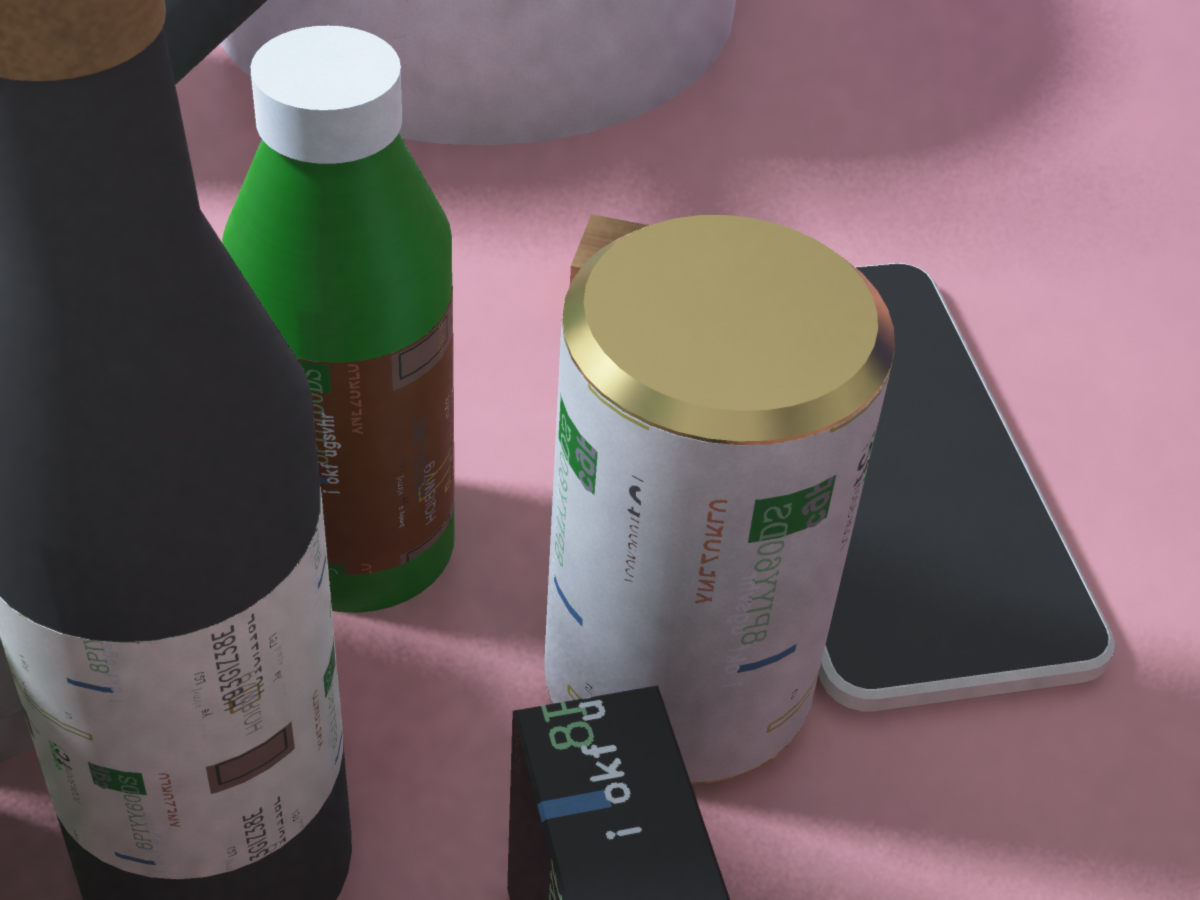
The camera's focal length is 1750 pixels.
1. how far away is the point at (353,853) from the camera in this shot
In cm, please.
39.2 centimeters
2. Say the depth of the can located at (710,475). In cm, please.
33.0 centimeters
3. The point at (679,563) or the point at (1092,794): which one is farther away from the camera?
the point at (1092,794)
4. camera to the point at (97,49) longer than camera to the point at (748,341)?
no
